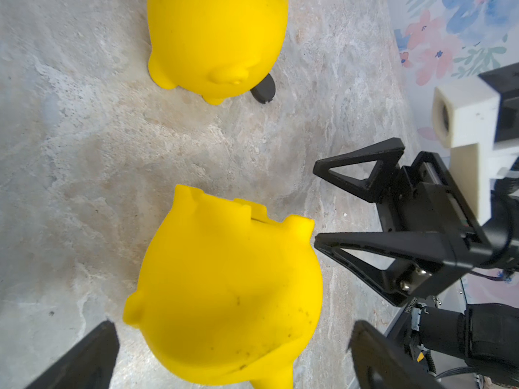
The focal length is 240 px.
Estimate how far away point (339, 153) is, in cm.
35.2
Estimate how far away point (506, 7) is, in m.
0.449
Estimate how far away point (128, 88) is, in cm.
18.7
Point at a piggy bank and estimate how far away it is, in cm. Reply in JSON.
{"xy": [217, 13], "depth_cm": 14.0}
